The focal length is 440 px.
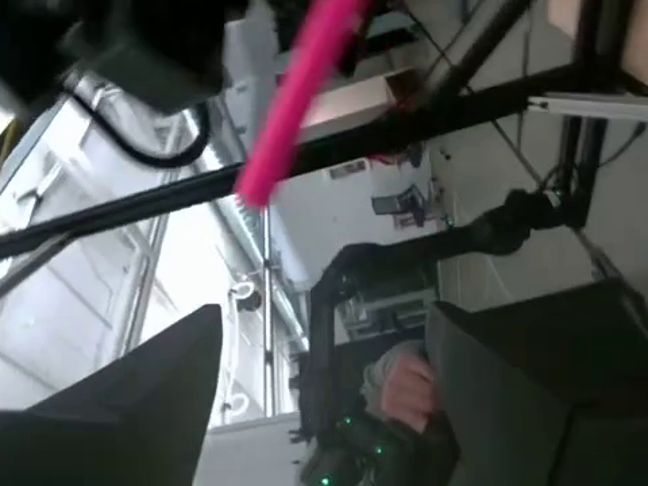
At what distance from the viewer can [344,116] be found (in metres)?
5.716

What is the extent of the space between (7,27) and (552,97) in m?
0.594

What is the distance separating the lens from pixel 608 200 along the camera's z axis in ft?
7.331

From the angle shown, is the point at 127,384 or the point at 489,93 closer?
the point at 127,384

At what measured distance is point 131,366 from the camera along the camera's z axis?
2.76 inches

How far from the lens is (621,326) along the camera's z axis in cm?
225.3

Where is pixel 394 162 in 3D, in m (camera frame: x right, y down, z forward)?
(0.860, -0.991, 5.519)

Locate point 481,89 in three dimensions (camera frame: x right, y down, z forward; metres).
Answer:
(0.204, -0.201, 0.593)

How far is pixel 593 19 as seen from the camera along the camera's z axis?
577 mm

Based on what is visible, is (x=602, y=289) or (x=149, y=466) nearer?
(x=149, y=466)

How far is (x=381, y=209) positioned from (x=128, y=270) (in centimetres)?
341.6

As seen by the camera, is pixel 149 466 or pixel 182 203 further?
pixel 182 203

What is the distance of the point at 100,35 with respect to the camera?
15.1 cm

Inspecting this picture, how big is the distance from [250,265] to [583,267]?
3.557 meters

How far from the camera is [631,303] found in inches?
89.15

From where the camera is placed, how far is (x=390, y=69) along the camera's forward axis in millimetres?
5592

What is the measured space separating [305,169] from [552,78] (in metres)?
0.339

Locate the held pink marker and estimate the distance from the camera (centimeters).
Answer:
(292,93), 10.7 centimeters
